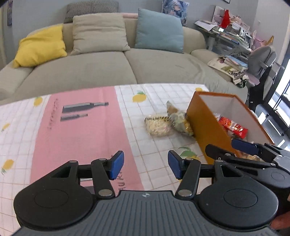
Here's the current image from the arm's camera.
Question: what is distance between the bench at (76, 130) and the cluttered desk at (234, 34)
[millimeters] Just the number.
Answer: 1473

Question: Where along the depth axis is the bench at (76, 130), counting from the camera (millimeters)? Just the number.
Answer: 361

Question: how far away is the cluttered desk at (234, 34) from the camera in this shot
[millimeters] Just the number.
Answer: 895

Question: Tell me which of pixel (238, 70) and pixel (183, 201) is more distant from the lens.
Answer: pixel (238, 70)

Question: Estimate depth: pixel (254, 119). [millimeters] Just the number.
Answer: 358

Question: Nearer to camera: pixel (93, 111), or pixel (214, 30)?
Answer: pixel (93, 111)

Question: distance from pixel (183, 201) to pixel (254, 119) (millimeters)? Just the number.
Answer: 476

